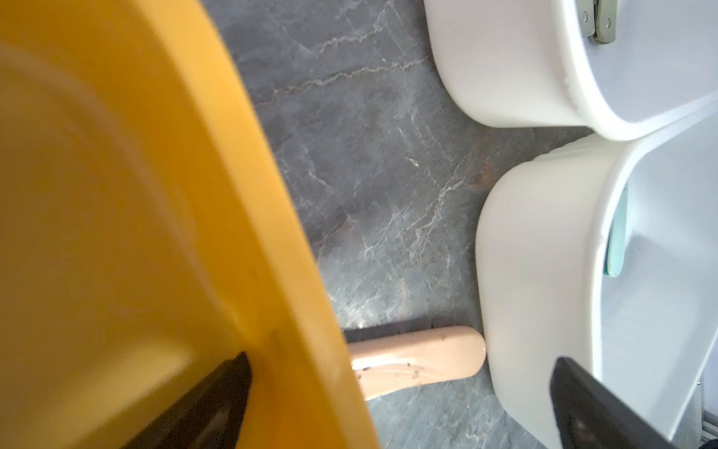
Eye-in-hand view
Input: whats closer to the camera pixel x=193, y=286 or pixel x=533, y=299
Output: pixel x=193, y=286
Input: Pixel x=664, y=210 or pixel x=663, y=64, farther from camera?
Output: pixel x=664, y=210
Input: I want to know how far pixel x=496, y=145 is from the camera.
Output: 15.8 cm
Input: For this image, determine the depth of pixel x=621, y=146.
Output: 10.5 cm
